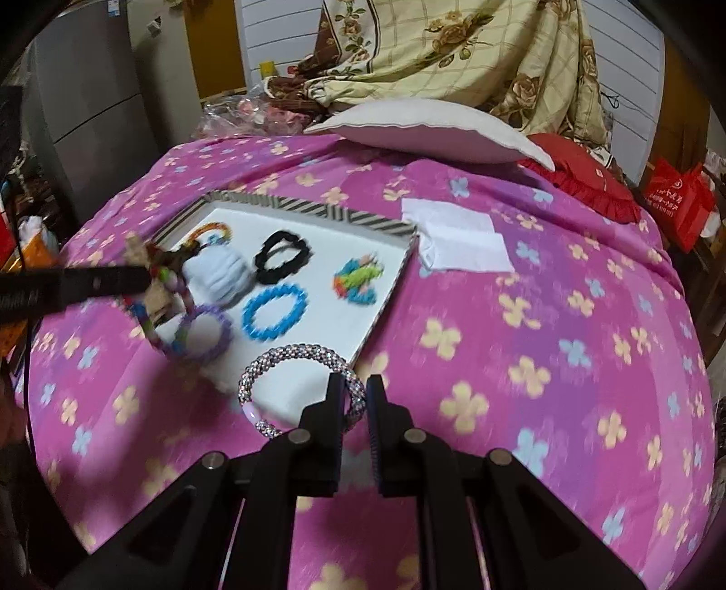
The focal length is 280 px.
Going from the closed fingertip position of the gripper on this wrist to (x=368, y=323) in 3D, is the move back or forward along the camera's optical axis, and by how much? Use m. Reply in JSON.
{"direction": "forward", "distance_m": 0.117}

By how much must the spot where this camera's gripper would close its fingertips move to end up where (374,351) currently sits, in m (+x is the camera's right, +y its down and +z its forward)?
(0.019, -0.003, 0.101)

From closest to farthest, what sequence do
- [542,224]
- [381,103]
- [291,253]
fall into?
1. [291,253]
2. [542,224]
3. [381,103]

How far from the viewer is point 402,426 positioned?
0.279 feet

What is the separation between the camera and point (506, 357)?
21.9 cm

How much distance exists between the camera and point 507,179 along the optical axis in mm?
408

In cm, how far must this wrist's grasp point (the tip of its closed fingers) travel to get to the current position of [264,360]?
4.7

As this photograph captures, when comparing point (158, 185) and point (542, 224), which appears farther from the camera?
point (158, 185)

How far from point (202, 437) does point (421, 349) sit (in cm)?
19.9

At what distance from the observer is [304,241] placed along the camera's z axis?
1.002ft

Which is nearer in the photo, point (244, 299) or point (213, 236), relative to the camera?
point (244, 299)

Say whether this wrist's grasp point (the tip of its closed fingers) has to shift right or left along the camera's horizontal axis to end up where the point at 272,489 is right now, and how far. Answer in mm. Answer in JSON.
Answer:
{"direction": "left", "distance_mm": 21}

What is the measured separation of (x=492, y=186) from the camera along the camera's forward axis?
370mm

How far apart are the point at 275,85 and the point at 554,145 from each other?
2.888 ft

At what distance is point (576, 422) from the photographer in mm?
171

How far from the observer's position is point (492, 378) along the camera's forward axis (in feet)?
0.682

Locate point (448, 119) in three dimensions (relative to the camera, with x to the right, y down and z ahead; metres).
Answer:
(0.160, -0.311, 0.353)

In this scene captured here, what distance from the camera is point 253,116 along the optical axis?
752mm

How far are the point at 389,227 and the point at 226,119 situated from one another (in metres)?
0.812

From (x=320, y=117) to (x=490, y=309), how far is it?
0.809 m

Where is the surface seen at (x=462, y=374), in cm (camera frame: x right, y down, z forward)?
(9.3, 5.3, 21.3)

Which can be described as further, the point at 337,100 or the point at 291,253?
the point at 337,100

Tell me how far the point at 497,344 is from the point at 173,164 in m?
0.830

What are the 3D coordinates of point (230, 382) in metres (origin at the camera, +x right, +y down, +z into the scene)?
(-0.102, 0.061, 0.216)

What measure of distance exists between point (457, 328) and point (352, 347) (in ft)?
0.320

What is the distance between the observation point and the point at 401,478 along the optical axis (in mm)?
66

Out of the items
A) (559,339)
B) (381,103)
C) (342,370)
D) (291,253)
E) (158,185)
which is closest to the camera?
(342,370)
